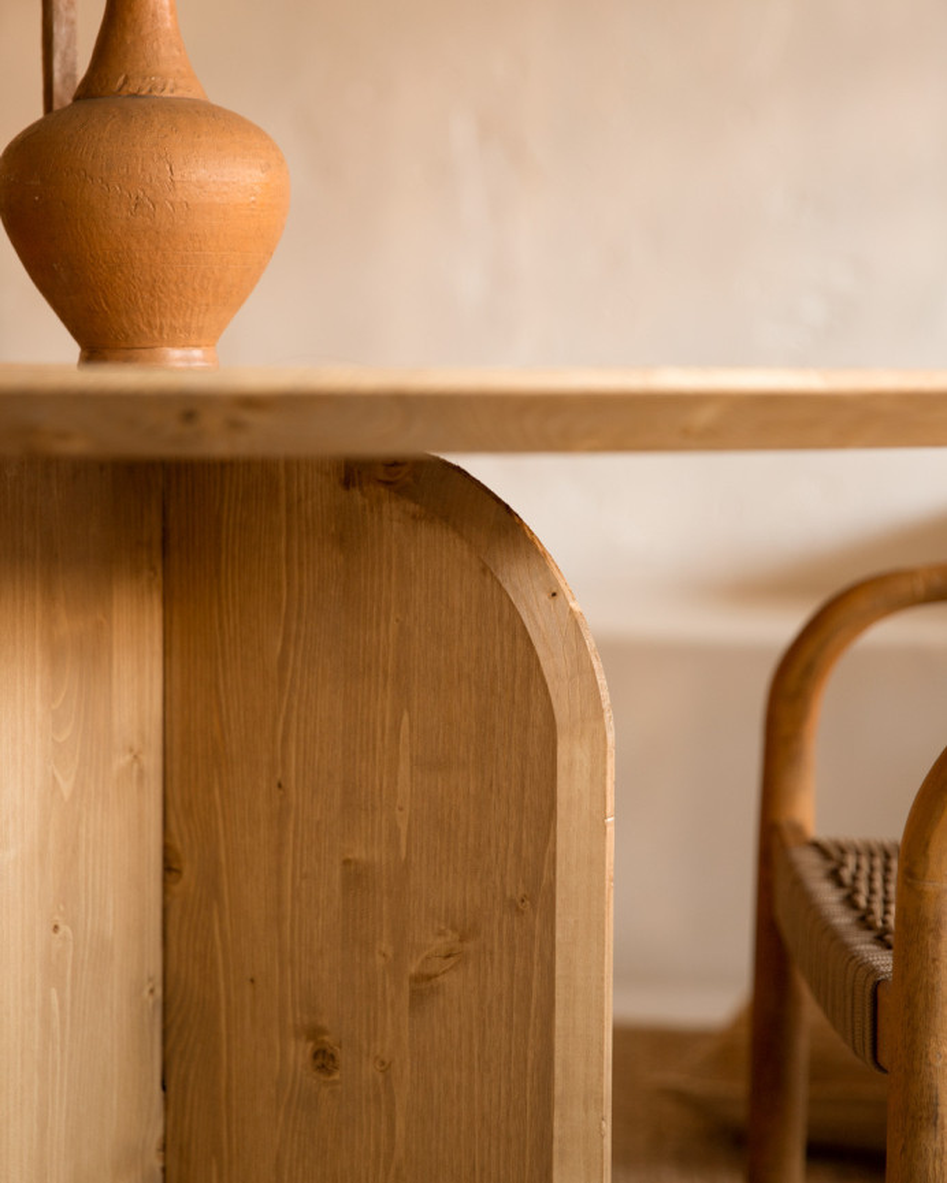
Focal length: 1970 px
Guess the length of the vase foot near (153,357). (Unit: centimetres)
7.9 centimetres

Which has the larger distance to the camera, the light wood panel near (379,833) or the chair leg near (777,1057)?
the chair leg

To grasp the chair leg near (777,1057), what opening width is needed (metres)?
0.040 metres

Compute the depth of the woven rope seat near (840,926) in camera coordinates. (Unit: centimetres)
129.7 centimetres

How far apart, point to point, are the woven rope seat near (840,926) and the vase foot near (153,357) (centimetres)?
57.9 centimetres

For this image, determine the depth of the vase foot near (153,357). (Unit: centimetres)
113.5 centimetres

